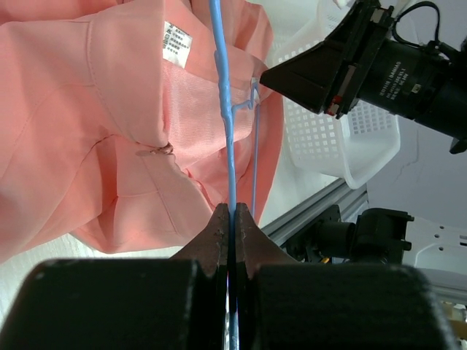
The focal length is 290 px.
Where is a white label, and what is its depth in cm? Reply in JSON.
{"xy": [176, 40], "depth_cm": 23.5}
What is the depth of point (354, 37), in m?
0.242
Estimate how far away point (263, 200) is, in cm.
32.7
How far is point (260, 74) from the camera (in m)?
0.325
